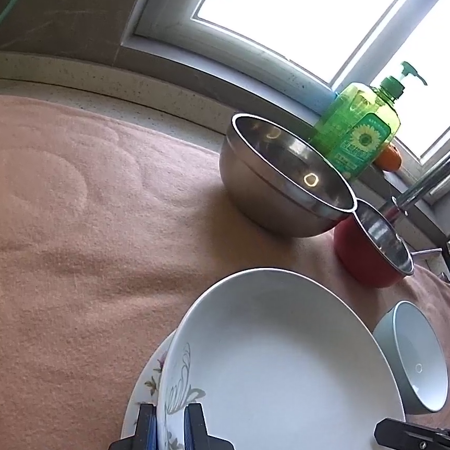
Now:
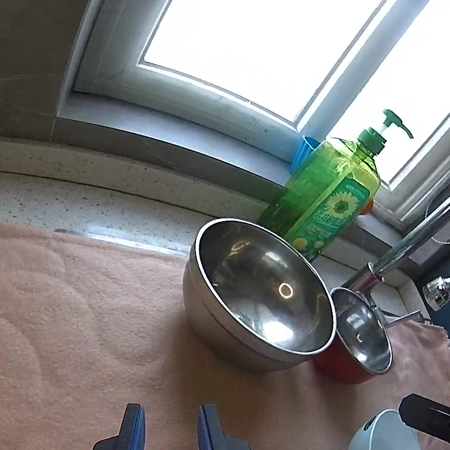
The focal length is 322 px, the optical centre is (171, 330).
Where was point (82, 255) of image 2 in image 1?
[134, 134]
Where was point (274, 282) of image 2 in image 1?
[300, 172]
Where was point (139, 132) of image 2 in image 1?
[191, 65]
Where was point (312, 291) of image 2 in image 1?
[333, 183]
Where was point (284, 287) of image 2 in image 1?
[310, 177]
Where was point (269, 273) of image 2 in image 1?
[297, 162]
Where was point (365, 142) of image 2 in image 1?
[386, 88]
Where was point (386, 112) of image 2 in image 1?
[404, 63]
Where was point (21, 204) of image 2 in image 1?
[82, 108]
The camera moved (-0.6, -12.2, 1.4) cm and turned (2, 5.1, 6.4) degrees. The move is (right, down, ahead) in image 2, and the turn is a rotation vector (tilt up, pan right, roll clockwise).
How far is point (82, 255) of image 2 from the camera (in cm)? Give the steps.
Match in image 1: (134, 134)
Lens distortion: too large to triangulate
Depth ≈ 28.1 cm
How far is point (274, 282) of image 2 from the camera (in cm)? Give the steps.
Match in image 1: (300, 172)
Lens distortion: too large to triangulate
Depth ≈ 29.6 cm
